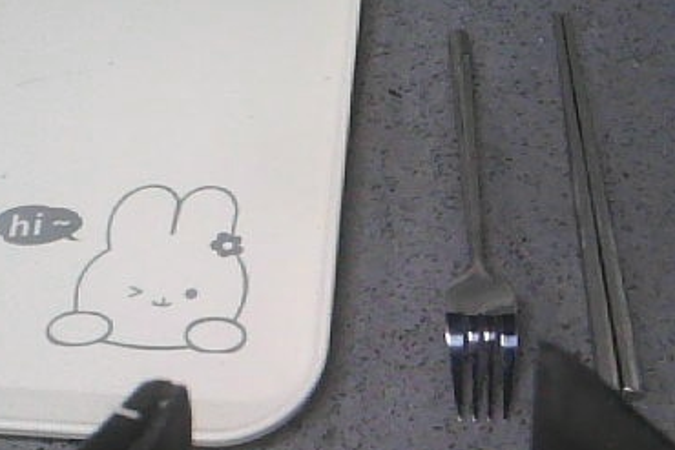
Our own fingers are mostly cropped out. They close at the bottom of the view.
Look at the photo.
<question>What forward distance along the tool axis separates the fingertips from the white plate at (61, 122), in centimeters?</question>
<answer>25.3</answer>
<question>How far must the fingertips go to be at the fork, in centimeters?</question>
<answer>19.7</answer>
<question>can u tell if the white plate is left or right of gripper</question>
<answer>left</answer>
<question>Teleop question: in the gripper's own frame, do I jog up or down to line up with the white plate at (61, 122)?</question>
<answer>down</answer>
